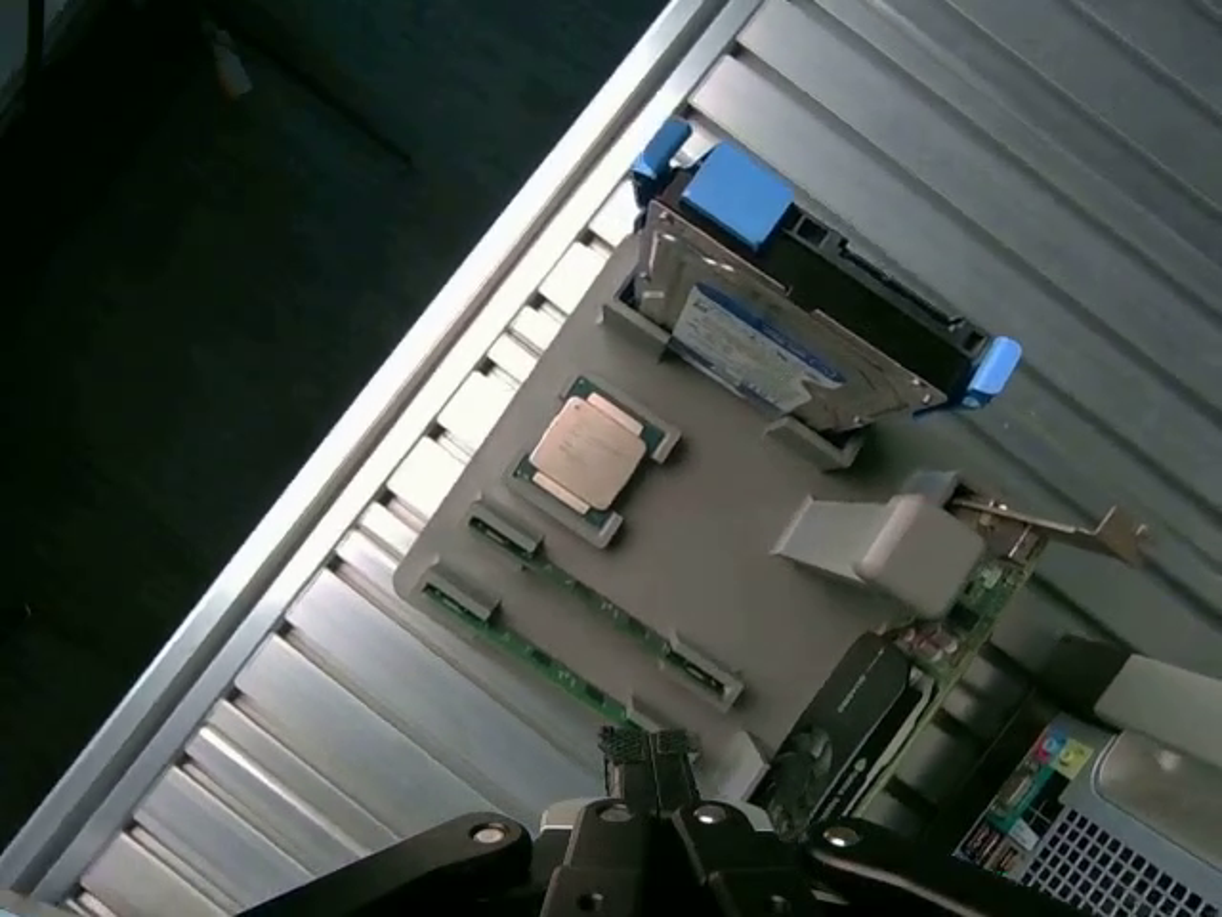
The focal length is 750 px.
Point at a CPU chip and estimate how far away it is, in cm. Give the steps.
Location: (589, 453)
Opposite edges: (546, 429), (625, 485)
Span in pixels = √((625 - 546)² + (485 - 429)²) = 97 px
Physical span ≈ 4.4 cm
Depth = focal length × physical span / span in pixels = 750 × 4.4 / 97 = 34.0 cm
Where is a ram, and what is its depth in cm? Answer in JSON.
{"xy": [548, 661], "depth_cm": 34.0}
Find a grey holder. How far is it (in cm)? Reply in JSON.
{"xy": [726, 575], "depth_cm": 35.4}
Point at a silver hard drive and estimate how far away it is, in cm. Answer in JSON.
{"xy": [764, 344], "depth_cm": 25.9}
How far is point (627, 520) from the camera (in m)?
0.354
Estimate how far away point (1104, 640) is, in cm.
35.8
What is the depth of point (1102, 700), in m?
0.303
